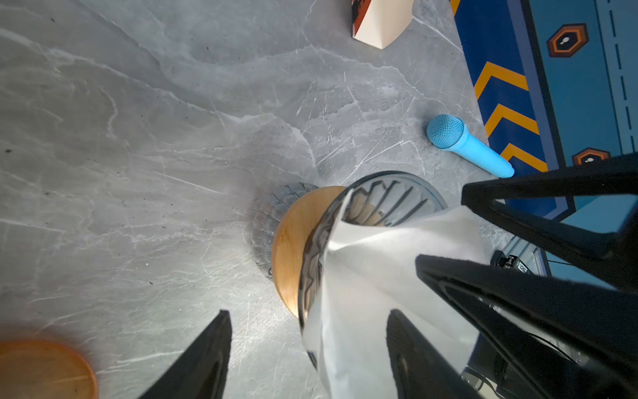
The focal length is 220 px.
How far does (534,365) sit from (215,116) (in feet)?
0.90

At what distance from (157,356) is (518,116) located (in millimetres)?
675

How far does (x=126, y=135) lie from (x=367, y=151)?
0.892 ft

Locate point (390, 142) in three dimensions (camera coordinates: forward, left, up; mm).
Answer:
(337, -120, 74)

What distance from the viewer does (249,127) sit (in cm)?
24.9

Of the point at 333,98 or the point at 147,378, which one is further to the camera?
the point at 333,98

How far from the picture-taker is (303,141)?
27.6 centimetres

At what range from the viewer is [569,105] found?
38.6cm

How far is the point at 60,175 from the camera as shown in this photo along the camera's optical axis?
184 millimetres

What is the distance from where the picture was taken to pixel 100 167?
0.20 metres

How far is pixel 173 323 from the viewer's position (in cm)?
21.8

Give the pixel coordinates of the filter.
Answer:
(380, 248)

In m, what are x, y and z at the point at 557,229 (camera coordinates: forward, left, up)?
(0.115, -0.127, -0.017)

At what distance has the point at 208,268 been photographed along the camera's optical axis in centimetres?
23.1

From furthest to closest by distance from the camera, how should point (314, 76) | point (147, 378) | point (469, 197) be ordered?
1. point (314, 76)
2. point (147, 378)
3. point (469, 197)

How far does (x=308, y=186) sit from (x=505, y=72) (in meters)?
0.46

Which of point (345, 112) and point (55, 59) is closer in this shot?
point (55, 59)

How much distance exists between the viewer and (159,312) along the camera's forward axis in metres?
0.21
